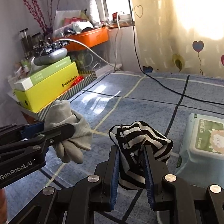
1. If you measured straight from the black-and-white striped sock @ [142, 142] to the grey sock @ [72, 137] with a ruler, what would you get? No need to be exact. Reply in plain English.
As the crow flies, the black-and-white striped sock @ [142, 142] to the grey sock @ [72, 137] is 10 cm.
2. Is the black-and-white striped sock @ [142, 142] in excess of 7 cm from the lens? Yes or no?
yes
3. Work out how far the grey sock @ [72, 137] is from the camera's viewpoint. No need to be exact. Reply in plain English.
The distance between the camera and the grey sock @ [72, 137] comes out to 18 cm.
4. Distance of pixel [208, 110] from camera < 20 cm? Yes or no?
no
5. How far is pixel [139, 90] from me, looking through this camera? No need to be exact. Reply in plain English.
Pixel [139, 90] has a depth from the camera of 49 cm.
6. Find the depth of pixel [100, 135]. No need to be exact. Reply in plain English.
Pixel [100, 135] lies at roughly 35 cm from the camera.
